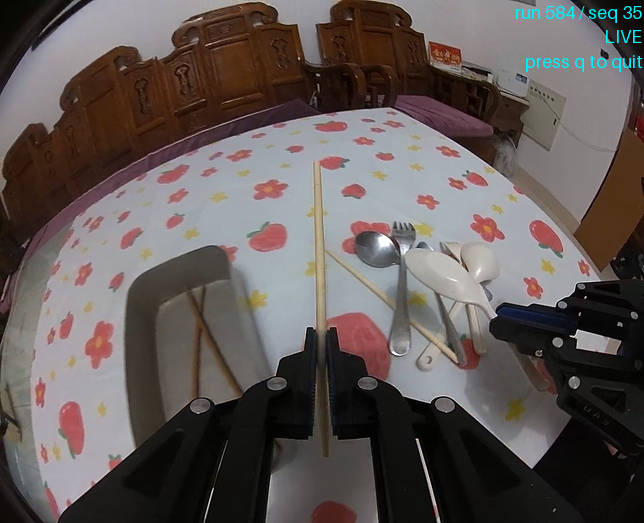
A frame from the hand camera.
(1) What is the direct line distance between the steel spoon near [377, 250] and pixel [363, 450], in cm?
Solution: 19.7
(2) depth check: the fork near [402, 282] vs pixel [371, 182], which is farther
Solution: pixel [371, 182]
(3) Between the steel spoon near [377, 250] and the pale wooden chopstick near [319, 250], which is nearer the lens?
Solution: pale wooden chopstick
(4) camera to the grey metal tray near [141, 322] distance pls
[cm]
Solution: 20.5
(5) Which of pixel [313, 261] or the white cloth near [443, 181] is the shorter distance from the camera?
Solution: pixel [313, 261]
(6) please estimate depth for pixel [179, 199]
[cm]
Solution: 37.8
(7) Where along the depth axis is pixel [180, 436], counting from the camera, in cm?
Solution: 5.3
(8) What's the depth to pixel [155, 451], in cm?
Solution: 4.3
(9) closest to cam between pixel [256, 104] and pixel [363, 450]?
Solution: pixel [363, 450]
